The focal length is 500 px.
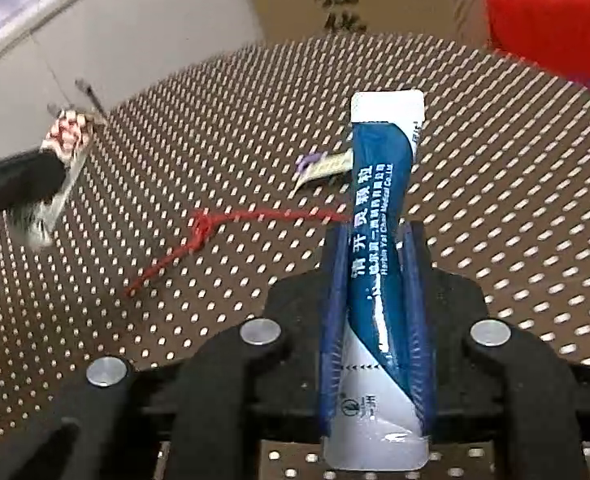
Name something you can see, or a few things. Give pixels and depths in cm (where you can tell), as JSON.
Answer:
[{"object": "small pale wrapper", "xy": [320, 168], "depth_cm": 31.3}, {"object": "round table", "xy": [574, 229], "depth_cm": 23.0}, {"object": "red string", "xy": [201, 227]}, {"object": "blue-and-white sachet", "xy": [375, 229], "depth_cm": 11.8}]

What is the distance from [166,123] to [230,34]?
2.282ft

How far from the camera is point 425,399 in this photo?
72mm

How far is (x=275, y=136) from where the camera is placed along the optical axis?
0.364 m

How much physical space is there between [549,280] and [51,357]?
0.951ft

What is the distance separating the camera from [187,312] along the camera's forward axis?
11.12 inches

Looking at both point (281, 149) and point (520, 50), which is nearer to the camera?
point (281, 149)

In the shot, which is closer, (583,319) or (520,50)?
(583,319)

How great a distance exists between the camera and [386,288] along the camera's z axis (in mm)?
110

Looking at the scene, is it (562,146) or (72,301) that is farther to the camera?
(72,301)

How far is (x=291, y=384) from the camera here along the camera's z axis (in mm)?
79

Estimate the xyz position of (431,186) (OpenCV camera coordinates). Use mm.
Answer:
(79, -30, 283)

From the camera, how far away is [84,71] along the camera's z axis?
0.777 metres

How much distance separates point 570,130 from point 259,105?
0.240 metres

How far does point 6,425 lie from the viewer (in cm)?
26.2

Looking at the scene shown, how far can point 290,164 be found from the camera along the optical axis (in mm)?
337

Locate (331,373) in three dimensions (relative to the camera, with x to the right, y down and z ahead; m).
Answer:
(0.005, 0.023, 0.082)

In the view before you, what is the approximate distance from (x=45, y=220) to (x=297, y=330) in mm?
165
